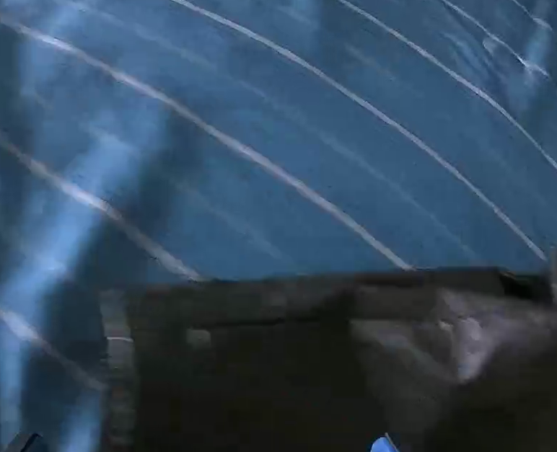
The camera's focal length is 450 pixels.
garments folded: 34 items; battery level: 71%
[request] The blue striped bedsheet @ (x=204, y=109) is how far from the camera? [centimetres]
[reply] 20.9
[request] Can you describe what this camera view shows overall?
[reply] A blue cloth with thin pale stripes running diagonally fills most of the view. A dark piece of fabric lies across the lower part, with a lighter grey patch toward its right side. Small bits of what may be the gripper show at the bottom edge.
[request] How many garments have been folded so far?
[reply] 34 items have been folded so far.
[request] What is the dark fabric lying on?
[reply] The blue striped cloth
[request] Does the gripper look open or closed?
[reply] It looks open
